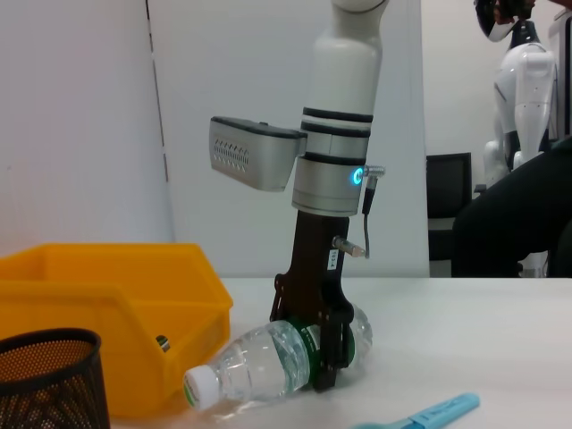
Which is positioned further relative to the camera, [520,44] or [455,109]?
[455,109]

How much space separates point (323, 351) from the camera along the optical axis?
1.474ft

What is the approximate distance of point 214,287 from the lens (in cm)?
53.6

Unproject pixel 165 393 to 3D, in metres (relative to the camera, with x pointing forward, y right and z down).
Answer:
(0.421, -0.088, 0.136)

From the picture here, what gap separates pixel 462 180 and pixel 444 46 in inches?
23.22

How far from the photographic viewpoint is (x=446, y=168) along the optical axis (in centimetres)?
235.3

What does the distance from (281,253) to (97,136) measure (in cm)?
31.1

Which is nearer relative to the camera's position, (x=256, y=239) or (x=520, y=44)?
(x=256, y=239)

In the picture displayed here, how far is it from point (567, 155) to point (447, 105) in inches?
56.55

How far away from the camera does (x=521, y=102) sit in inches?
65.57

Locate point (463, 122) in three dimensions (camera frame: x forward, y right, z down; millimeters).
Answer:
(2409, 804, -413)

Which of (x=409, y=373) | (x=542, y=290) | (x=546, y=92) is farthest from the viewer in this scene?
(x=546, y=92)

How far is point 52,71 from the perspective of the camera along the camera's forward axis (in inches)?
24.25

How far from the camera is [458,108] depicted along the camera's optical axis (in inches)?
94.62

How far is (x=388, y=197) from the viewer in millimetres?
765

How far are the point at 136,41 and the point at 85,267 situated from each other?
0.371 meters

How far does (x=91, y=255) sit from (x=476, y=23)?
7.236 ft

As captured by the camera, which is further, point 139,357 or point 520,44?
point 520,44

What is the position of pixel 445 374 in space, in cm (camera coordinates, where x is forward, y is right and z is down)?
(47.9, 14.4, 13.8)

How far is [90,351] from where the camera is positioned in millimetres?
328

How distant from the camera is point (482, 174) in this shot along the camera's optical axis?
243.2 centimetres

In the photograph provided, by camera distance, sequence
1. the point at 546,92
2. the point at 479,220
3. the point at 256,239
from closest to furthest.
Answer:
the point at 256,239 → the point at 479,220 → the point at 546,92

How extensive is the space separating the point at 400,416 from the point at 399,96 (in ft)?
1.490
